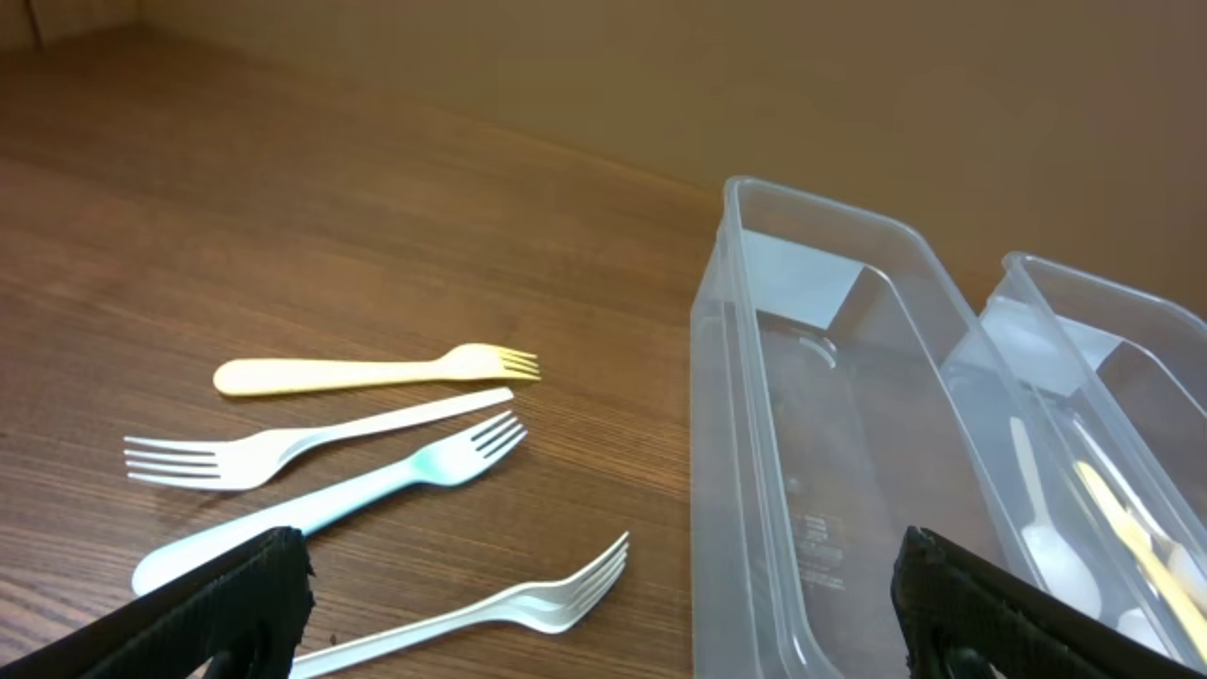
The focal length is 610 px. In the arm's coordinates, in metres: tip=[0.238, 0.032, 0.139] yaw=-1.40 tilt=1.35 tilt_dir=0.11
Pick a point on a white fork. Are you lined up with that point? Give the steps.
White fork: pixel (300, 447)
Where the gripper would land if lowered vertically: below the picture
Offset right in the picture ≈ -0.101 m
Offset up in the picture ≈ 0.129 m
Picture right, in the arm's axes = (cos(yaw), sin(yaw)) = (cos(-1.40), sin(-1.40)) = (0.170, -0.985)
Picture up, in the arm's axes = (-sin(yaw), cos(yaw)) = (0.985, 0.170)
Move = offset right × picture right + offset up × picture up = -0.101 × (0.170, -0.985) + 0.129 × (0.985, 0.170) = (0.110, 0.121) m
New position = tip + move = (0.238, 0.032) + (0.110, 0.121) = (0.348, 0.153) m
Distance to move = √(0.110² + 0.121²) = 0.164 m
Lined up (within 0.02 m)? 0.164 ≥ 0.02, so no
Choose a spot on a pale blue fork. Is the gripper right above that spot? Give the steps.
Pale blue fork: pixel (340, 508)
Where the gripper would land if lowered vertically: below the picture
Offset right in the picture ≈ -0.074 m
Offset up in the picture ≈ 0.100 m
Picture right, in the arm's axes = (cos(yaw), sin(yaw)) = (cos(-1.40), sin(-1.40)) = (0.170, -0.985)
Picture up, in the arm's axes = (-sin(yaw), cos(yaw)) = (0.985, 0.170)
Move = offset right × picture right + offset up × picture up = -0.074 × (0.170, -0.985) + 0.100 × (0.985, 0.170) = (0.086, 0.090) m
New position = tip + move = (0.238, 0.032) + (0.086, 0.090) = (0.324, 0.122) m
Distance to move = √(0.086² + 0.090²) = 0.124 m
Lined up (within 0.02 m)? 0.124 ≥ 0.02, so no
